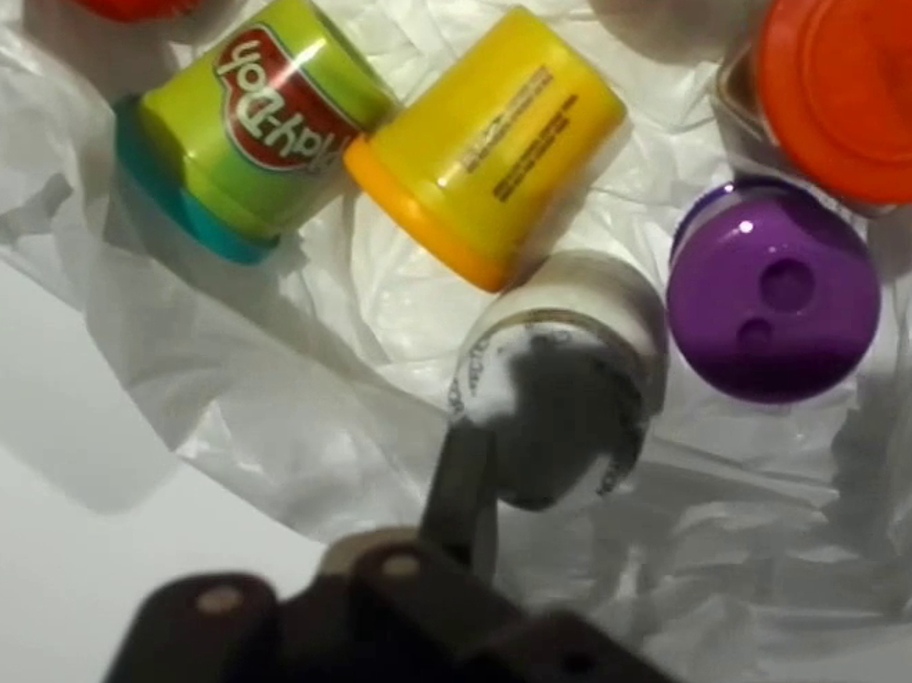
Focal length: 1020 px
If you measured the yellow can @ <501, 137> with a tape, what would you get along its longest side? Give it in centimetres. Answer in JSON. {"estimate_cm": 5.6}
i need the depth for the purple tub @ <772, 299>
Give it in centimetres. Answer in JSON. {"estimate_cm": 21.7}
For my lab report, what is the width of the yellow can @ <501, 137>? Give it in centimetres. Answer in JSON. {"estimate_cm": 4.0}
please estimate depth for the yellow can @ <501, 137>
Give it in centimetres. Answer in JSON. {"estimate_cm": 23.1}
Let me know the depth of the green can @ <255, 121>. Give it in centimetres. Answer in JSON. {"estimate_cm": 23.7}
